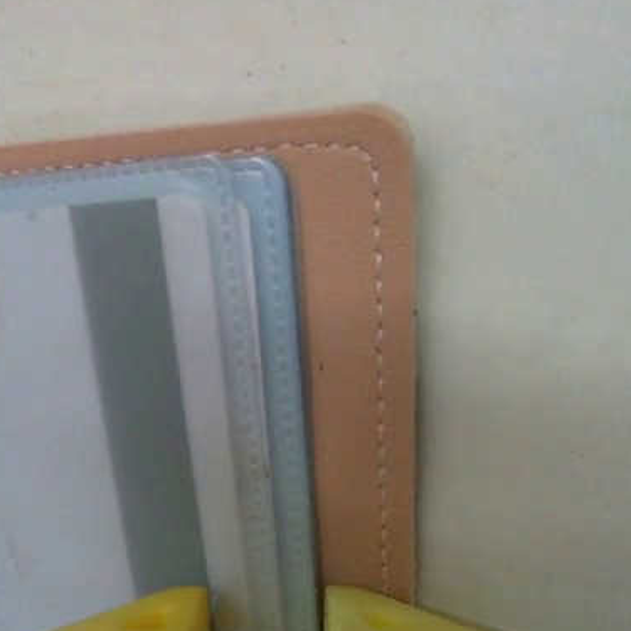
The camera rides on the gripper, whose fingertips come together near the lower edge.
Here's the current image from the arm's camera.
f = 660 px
Relative to my fingertips, how far to the side is the open tan leather card holder at (354, 350)?
right: 10 mm
From the wrist cam's point of view, where is the pale striped credit card at (42, 418) relative to the gripper's aim, horizontally and vertically?
left: 32 mm, up: 26 mm
Estimate how much forward motion is left before the fingertips draw level with the pale striped credit card at (42, 418).
13 mm
Robot, how far up or down in your own frame do you need to shift to line up with the open tan leather card holder at (354, 350)?
up: 41 mm
